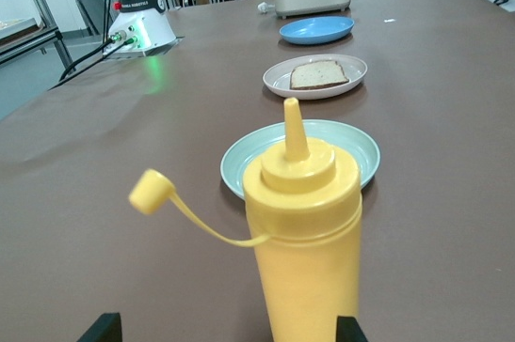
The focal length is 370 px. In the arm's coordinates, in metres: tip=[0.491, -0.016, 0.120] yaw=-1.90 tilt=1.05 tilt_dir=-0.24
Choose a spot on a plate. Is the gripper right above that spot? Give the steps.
Plate: at (355, 141)
Where the gripper would land: (232, 324)
Gap right in the picture ≈ 0.130 m
Gap up in the picture ≈ 0.332 m
Picture right, in the arm's axes = (cos(yaw), sin(yaw)) = (cos(-1.90), sin(-1.90)) = (-0.323, -0.946)
Picture up, in the arm's axes = (-sin(yaw), cos(yaw)) = (0.946, -0.323)
Move = gap right × picture right + gap up × picture up = 0.130 × (-0.323, -0.946) + 0.332 × (0.946, -0.323) = (0.272, -0.230) m
New position = tip + move = (0.491, -0.016) + (0.272, -0.230) = (0.763, -0.246) m
Length of the move = √(0.272² + (-0.230)²) = 0.356 m
Lined up (within 0.02 m)? 0.356 ≥ 0.02, so no
